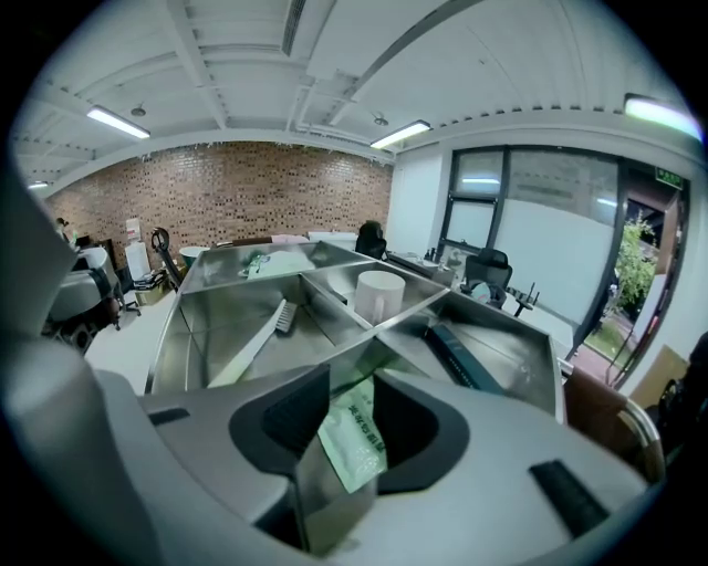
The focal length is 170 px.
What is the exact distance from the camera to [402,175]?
310.0cm

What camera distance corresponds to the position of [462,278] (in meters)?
2.638

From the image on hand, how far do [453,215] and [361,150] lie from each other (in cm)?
218.9

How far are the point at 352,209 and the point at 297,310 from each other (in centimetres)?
363.7

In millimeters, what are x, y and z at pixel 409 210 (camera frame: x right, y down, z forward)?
(1145, -1448, 3072)

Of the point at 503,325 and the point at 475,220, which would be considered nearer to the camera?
the point at 503,325

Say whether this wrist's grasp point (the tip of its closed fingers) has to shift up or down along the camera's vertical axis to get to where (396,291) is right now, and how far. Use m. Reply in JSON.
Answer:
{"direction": "up", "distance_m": 0.040}

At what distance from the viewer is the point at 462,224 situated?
245.2 cm

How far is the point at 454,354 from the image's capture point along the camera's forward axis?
0.773 ft

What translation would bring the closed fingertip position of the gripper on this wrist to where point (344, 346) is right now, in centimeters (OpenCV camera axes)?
(-0.1, 1.1, 5.8)

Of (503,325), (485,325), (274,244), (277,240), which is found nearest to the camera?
(503,325)

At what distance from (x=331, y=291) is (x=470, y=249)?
284.7cm

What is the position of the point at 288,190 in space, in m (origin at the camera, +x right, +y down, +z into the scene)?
(-1.255, -1.831, 2.941)

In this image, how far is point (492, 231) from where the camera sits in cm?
195.7

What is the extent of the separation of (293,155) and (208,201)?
187.5cm

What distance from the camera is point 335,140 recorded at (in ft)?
8.657

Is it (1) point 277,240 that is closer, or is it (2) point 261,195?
(1) point 277,240

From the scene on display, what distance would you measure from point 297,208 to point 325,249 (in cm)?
300.2

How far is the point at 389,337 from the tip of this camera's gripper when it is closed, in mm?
94

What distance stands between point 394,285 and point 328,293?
0.364 feet

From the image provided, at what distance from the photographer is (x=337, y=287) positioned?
1.333 feet

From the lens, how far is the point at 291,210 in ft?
10.331

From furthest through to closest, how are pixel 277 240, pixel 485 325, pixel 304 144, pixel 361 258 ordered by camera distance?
pixel 304 144, pixel 277 240, pixel 361 258, pixel 485 325

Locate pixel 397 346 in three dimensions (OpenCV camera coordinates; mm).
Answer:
(49, 68, 172)

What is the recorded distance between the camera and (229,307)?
0.874 ft

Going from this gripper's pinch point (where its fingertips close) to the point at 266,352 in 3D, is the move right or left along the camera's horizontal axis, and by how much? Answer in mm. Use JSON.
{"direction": "left", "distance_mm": 128}

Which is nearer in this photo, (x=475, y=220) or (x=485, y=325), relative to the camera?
(x=485, y=325)
